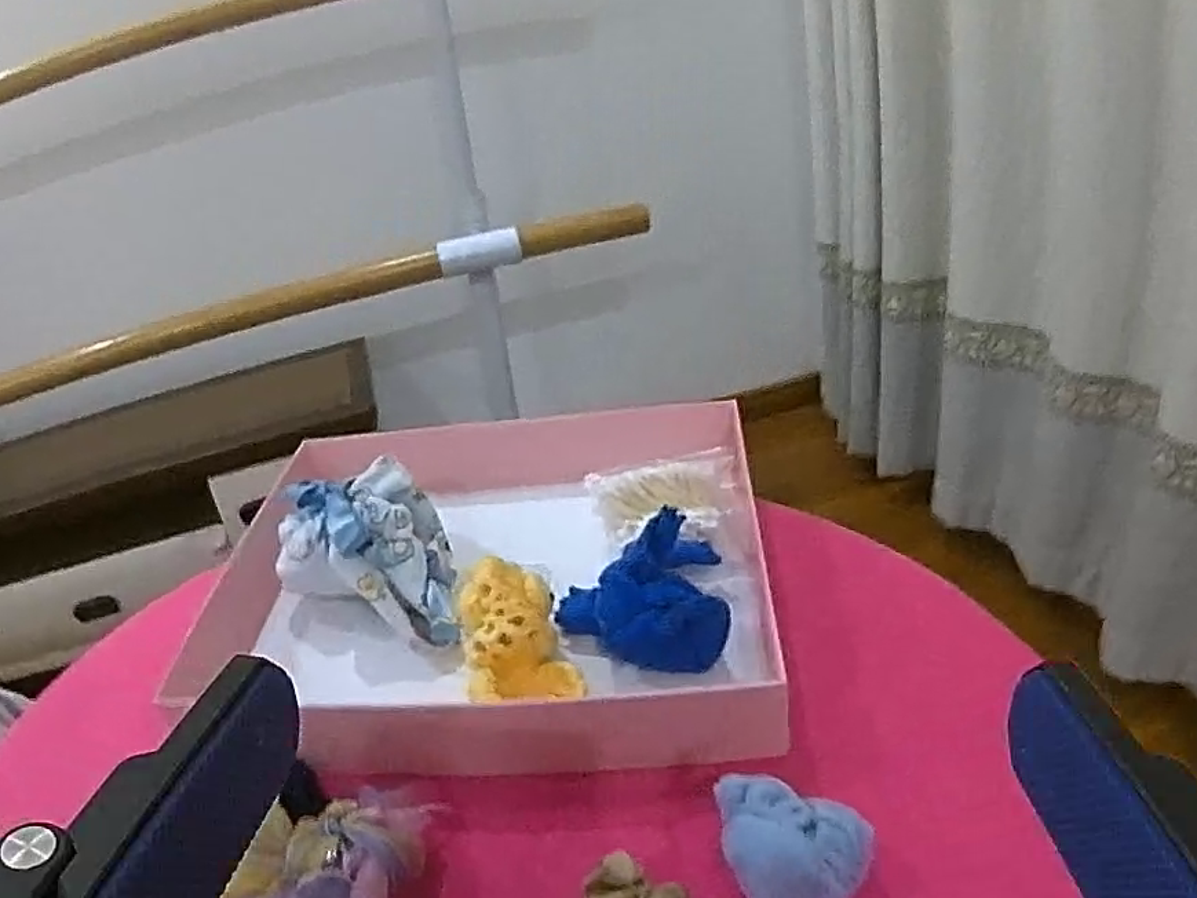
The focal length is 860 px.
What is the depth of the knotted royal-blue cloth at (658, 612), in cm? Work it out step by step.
Real size ≈ 6.6 cm
Edges: (613, 562), (707, 668)
Apparent size = √((707 - 613)² + (668 - 562)²) = 142 px
Distance = focal length × real size / apparent size = 860 × 6.6 / 142 = 40.0 cm
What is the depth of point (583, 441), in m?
0.536
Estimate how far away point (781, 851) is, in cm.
26.4
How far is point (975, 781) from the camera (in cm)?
31.6
